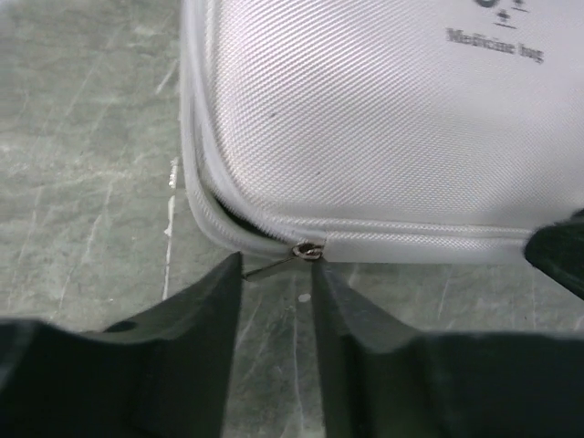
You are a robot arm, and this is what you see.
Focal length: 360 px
- Let me know the depth of the spot at x=258, y=275.
- The camera is 21.9 centimeters from the spot at x=258, y=275.
- Please report the distance between the lens and the spot at x=549, y=24.
- Approximately 16.6 centimeters.
- The spot at x=507, y=261 is how far from the camera?
- Close to 17.5 centimeters.
- Compared to the spot at x=174, y=99, how much farther from the lens is the spot at x=526, y=319?
- Close to 8.0 centimeters.
